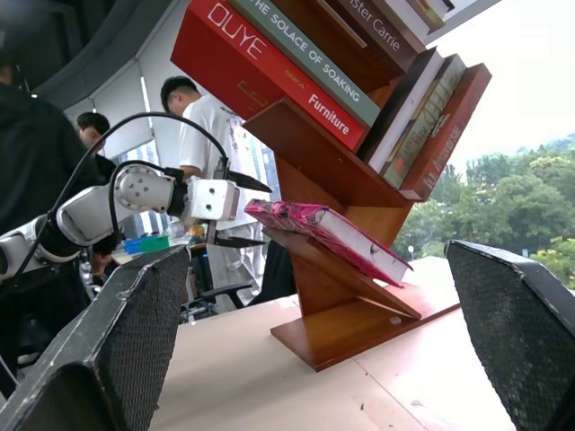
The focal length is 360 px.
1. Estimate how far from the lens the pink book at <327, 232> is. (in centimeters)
Around 37.3 centimeters
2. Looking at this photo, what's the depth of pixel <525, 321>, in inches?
Around 2.7 inches
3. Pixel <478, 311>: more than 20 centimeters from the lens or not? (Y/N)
N
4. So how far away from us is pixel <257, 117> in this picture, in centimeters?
Around 47.9 centimeters
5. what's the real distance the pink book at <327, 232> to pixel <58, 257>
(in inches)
Around 13.2 inches
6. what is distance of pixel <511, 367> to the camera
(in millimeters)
Around 73 millimeters
